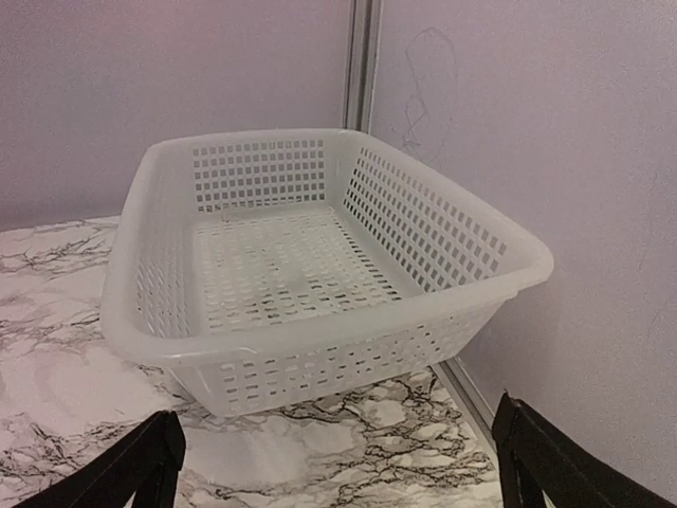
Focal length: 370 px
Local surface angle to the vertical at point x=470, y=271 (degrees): 16
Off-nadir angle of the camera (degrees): 58
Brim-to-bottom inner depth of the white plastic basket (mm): 105
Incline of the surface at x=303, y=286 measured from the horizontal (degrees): 1
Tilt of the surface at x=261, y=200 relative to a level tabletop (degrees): 78
